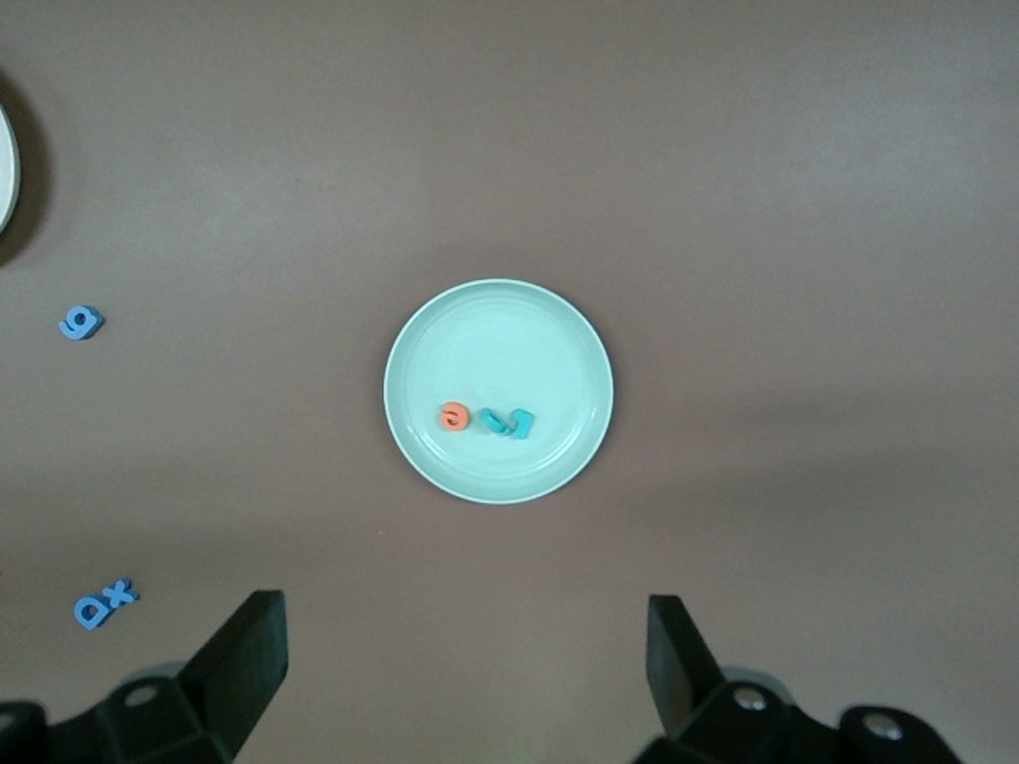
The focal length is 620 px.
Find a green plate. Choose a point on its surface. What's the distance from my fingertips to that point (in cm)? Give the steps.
Where the fingertips would meet: at (472, 608), depth ≈ 16.4 cm
Green plate: at (500, 346), depth ≈ 54.6 cm
Forward = object depth − fingertip depth = 54.6 − 16.4 = 38.2 cm
Right of the fingertips ≈ 0.0 cm
Down from the fingertips ≈ -9.4 cm
Straight-line distance = √(forward² + right² + down²) = √(38.2² + 0.0² + (-9.4)²) = 39.3 cm
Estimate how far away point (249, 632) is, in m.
0.13
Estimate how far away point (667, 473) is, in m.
0.57
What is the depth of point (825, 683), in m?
0.60
